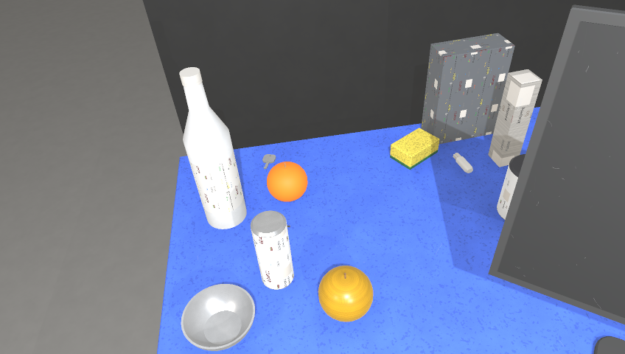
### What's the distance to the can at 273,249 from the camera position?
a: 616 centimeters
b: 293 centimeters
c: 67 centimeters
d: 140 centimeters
c

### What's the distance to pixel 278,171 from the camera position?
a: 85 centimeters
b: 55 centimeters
a

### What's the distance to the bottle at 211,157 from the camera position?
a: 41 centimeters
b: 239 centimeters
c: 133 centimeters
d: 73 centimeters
d

